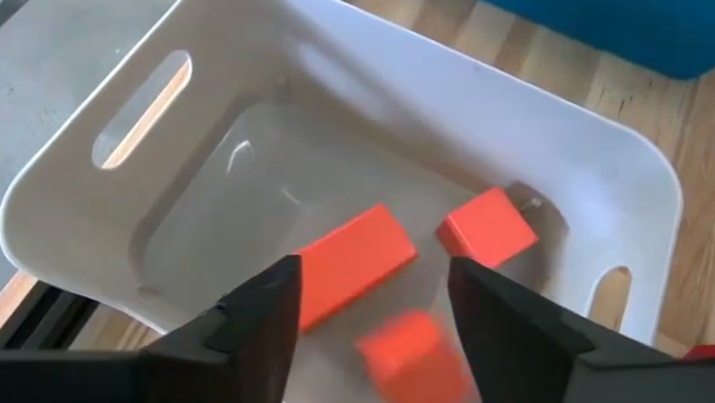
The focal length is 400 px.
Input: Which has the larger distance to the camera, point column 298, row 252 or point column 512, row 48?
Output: point column 512, row 48
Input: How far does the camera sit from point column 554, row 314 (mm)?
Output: 73
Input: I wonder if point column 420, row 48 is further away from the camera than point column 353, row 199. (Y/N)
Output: N
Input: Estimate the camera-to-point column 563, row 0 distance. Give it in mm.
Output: 241
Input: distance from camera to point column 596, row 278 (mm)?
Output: 152
